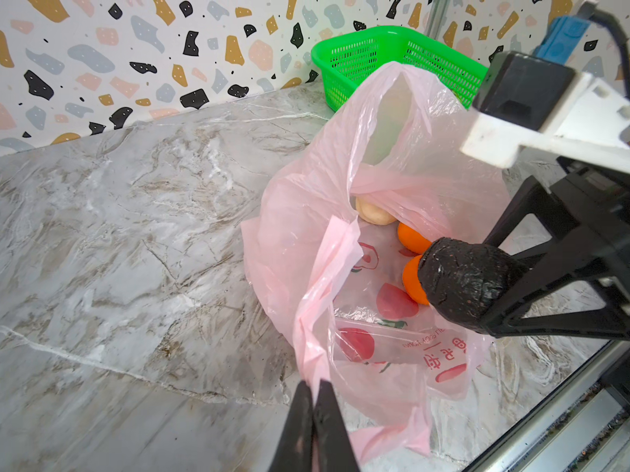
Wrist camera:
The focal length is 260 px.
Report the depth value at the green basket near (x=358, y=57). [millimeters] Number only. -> 618
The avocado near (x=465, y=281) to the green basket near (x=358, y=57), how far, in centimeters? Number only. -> 59.9
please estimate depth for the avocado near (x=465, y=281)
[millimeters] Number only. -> 178
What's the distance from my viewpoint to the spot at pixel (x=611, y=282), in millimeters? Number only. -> 131
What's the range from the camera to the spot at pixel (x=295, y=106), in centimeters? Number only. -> 61.0
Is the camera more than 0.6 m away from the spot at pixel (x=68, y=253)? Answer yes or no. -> No
